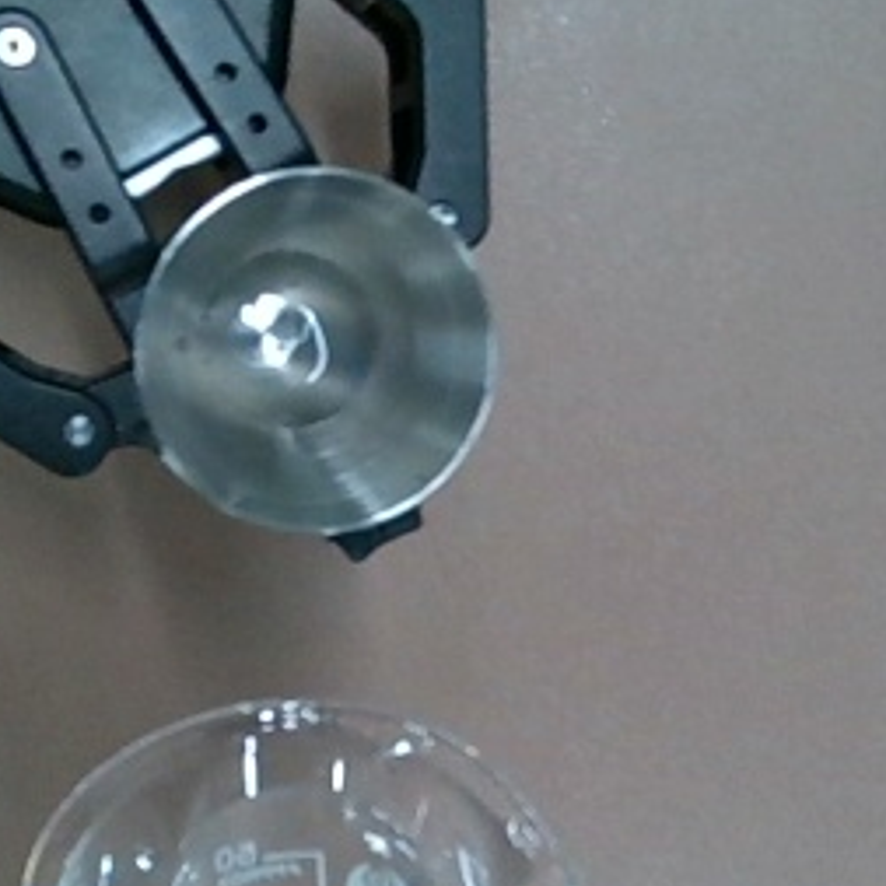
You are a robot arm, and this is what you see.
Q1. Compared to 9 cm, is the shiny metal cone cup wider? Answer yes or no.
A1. no

